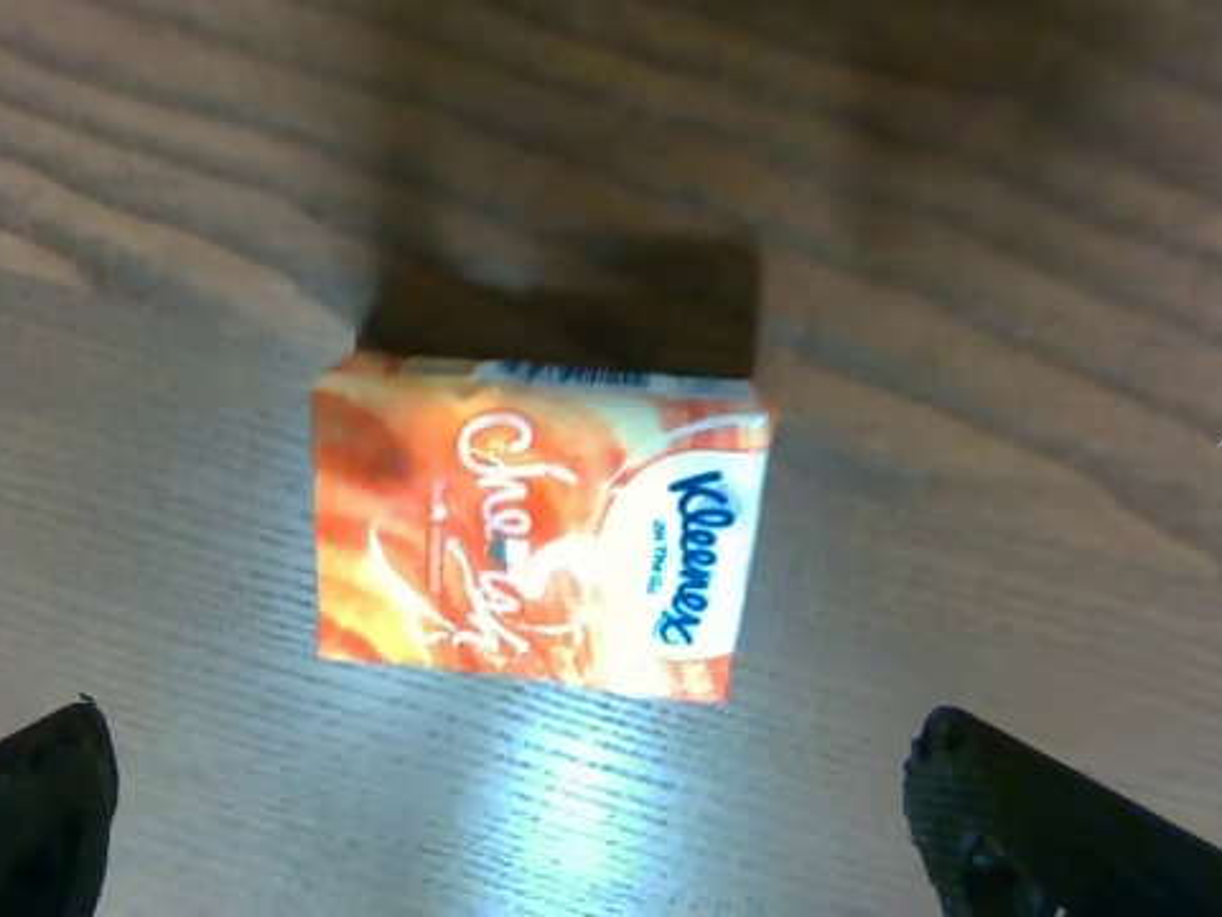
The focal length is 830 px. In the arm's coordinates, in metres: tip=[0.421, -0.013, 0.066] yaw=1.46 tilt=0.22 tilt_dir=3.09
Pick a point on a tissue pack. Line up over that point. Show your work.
Tissue pack: at (543, 541)
Where the gripper would land: (510, 594)
Error right in the picture ≈ 0.005 m
Error up in the picture ≈ 0.010 m
Picture right, in the arm's axes = (cos(yaw), sin(yaw)) = (cos(1.46), sin(1.46)) = (0.111, 0.994)
Picture up, in the arm's axes = (-sin(yaw), cos(yaw)) = (-0.994, 0.111)
Move = error right * picture right + error up * picture up = 0.005 * (0.111, 0.994) + 0.010 * (-0.994, 0.111) = (-0.009, 0.006) m
Goal = tip + move = (0.421, -0.013) + (-0.009, 0.006) = (0.412, -0.007) m
Length of the move = sqrt((-0.009)^2 + 0.006^2) = 0.011 m
Lined up already (within 0.02 m)? 0.011 < 0.02, so yes
